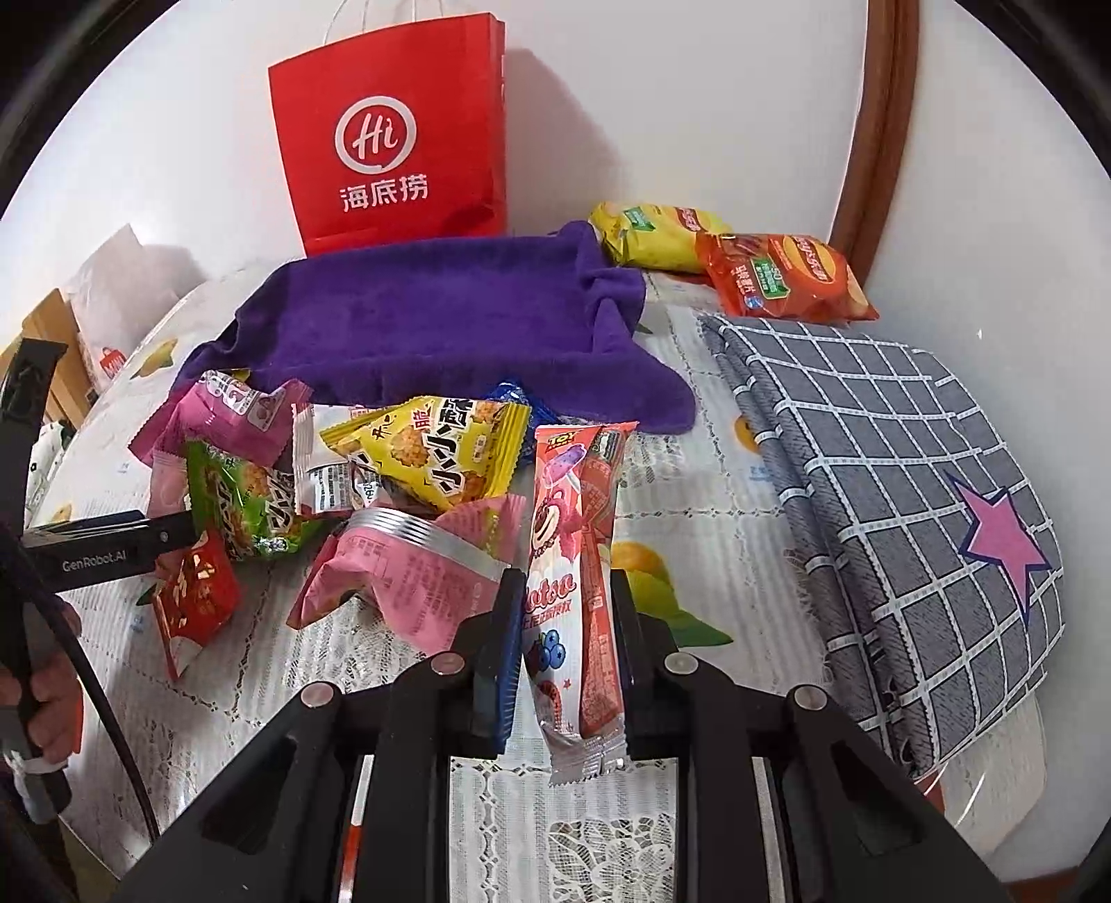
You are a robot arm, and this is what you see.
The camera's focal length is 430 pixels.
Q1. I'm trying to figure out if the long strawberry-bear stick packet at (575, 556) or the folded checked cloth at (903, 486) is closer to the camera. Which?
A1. Closer: the long strawberry-bear stick packet

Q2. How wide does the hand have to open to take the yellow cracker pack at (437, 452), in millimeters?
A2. It's about 46mm across.

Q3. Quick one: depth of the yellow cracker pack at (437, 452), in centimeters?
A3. 17.2cm.

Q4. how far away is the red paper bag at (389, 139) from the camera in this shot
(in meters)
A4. The red paper bag at (389, 139) sits about 0.286m away.

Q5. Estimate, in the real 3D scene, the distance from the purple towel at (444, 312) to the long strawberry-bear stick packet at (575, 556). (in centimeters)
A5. 28.9cm or so.

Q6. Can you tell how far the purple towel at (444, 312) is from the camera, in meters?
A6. I'd say 0.327m.

